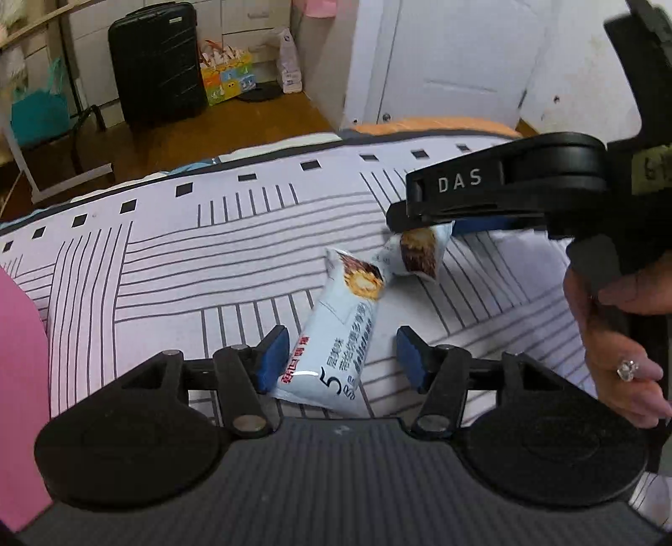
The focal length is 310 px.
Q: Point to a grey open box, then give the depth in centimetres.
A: Not visible
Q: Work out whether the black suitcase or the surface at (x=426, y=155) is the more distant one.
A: The black suitcase
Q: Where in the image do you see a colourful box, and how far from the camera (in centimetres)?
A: (x=227, y=75), 119.2 centimeters
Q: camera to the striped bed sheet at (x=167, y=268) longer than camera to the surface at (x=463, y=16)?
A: No
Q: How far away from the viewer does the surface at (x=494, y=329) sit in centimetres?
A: Approx. 17.6 centimeters
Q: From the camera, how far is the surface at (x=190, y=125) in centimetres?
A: Approx. 112.5 centimeters
